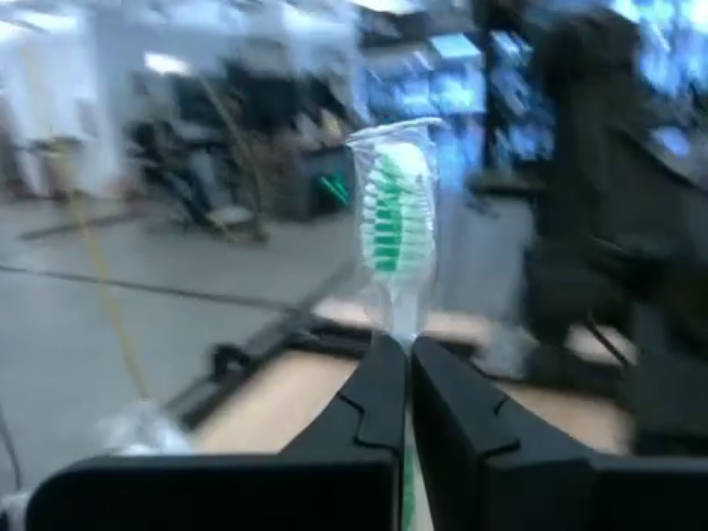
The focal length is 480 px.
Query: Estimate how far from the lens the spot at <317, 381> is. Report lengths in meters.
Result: Roughly 0.627 m
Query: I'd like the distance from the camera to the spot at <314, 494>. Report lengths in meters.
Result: Roughly 0.036 m
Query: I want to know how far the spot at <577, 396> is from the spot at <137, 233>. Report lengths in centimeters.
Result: Roughly 504.7 cm
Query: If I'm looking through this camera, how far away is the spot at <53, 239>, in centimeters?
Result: Roughly 490.4 cm
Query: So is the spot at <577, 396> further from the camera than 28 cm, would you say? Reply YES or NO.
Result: YES
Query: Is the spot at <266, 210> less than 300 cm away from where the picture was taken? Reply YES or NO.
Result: NO
